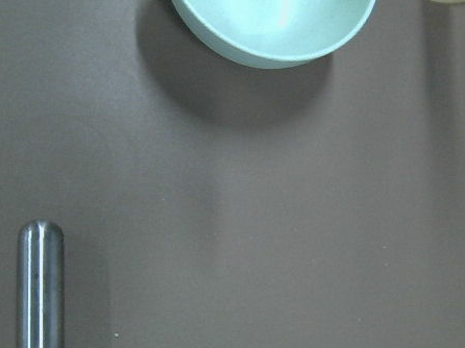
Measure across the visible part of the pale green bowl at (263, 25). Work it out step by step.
Real span ~ 10.1 cm
Opposite edges: (188, 26), (362, 26)
Apparent span = 362 - 188 = 174 px
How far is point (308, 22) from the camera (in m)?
0.312
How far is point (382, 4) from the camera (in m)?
0.352
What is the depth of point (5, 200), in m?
0.275
